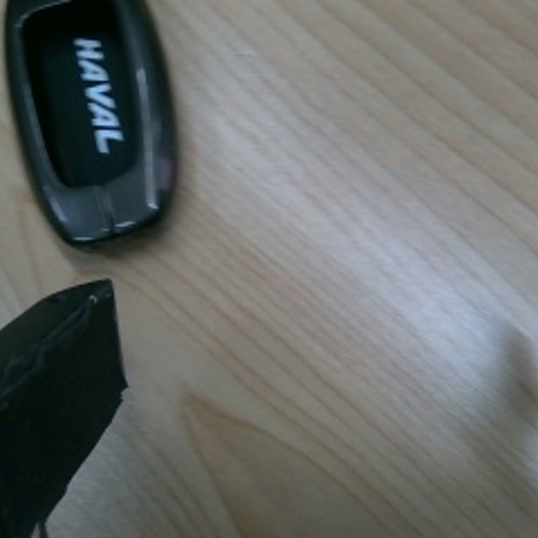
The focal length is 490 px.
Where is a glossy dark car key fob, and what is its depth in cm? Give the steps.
Position in the image: (93, 106)
Edges: (19, 128), (171, 100)
Size in the image = √((171 - 19)² + (128 - 100)²) = 155 px
Physical size ≈ 3.7 cm
Depth = focal length · physical size / size in the image = 490 · 3.7 / 155 = 11.7 cm
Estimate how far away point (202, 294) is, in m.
0.121
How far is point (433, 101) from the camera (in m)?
0.134
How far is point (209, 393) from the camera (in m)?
0.114
